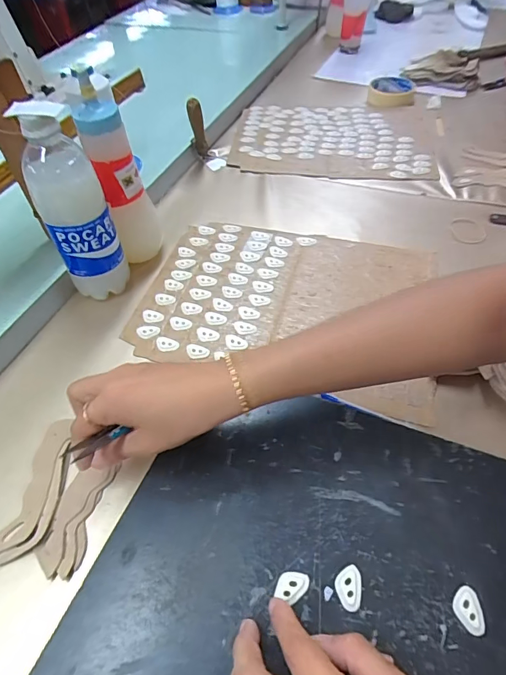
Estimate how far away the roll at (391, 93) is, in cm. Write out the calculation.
Edges: (367, 92), (414, 92)
True span ≈ 8.9 cm
Span in pixels = 414 − 367 = 47 px
Focal length ≈ 420 px
Depth = focal length × true span ÷ span in pixels = 420 × 8.9 ÷ 47 = 79.5 cm
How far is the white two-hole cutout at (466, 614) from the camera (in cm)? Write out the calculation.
Edges: (461, 586), (478, 637)
True span ≈ 3.5 cm
Span in pixels = √((478 − 461)² + (637 − 586)²) = 54 px
Depth = focal length × true span ÷ span in pixels = 420 × 3.5 ÷ 54 = 27.2 cm
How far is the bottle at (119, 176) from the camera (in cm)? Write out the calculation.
Edges: (77, 66), (149, 260)
True span ≈ 22.8 cm
Span in pixels = √((149 − 77)² + (260 − 66)²) = 207 px
Depth = focal length × true span ÷ span in pixels = 420 × 22.8 ÷ 207 = 46.3 cm
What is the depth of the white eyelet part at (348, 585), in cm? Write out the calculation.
Edges: (350, 564), (350, 612)
True span ≈ 3.2 cm
Span in pixels = 612 − 564 = 48 px
Depth = focal length × true span ÷ span in pixels = 420 × 3.2 ÷ 48 = 28.0 cm
